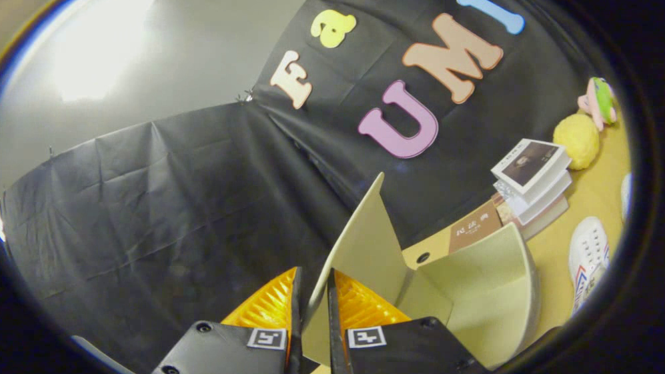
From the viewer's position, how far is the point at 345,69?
3.070 ft

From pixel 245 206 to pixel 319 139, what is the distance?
1.872 feet

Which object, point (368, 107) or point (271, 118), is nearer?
point (368, 107)

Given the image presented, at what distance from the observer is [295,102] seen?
117.9 centimetres

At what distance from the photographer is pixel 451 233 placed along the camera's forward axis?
66.6 cm

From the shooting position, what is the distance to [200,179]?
85.2 cm

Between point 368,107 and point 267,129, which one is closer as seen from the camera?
point 368,107

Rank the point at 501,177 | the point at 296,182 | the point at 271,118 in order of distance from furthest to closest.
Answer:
the point at 271,118 → the point at 296,182 → the point at 501,177

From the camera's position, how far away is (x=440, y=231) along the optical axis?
78.2cm

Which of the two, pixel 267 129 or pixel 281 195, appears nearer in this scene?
pixel 281 195

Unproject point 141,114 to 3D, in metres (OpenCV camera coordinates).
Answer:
(-1.499, -0.661, 1.132)

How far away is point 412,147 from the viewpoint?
0.933 meters

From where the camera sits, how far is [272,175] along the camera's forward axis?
106.8 centimetres

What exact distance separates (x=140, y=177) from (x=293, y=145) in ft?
2.753

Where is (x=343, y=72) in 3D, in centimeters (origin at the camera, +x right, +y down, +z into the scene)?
(6.6, -65.0, 94.6)

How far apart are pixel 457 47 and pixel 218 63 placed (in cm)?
159.1

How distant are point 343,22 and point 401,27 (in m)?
0.311

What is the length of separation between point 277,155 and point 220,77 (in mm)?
955

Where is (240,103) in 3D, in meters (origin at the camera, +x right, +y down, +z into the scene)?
(-0.612, -0.645, 1.280)

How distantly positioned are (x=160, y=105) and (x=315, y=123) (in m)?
1.291

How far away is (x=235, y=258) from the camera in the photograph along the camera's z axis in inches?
29.40

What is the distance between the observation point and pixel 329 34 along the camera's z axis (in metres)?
0.876

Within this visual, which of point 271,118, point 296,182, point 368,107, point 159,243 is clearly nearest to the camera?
point 159,243
